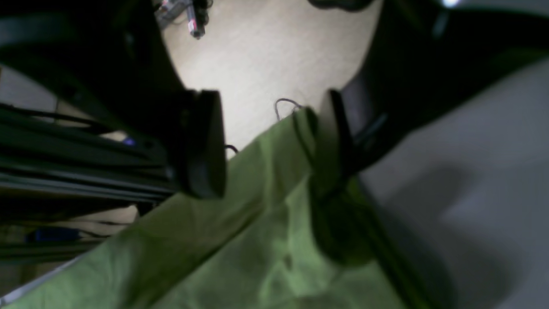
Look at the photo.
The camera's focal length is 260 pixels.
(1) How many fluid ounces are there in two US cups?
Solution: Two US cups hold 16 US fluid ounces.
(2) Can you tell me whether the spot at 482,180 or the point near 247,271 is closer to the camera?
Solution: the spot at 482,180
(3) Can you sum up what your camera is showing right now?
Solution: My dark gripper fingers are over a rumpled piece of green fabric on a pale surface, with dark metal-looking bars and some cables off to the left.
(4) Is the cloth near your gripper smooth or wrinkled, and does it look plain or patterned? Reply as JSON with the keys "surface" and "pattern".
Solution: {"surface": "wrinkled", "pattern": "plain"}
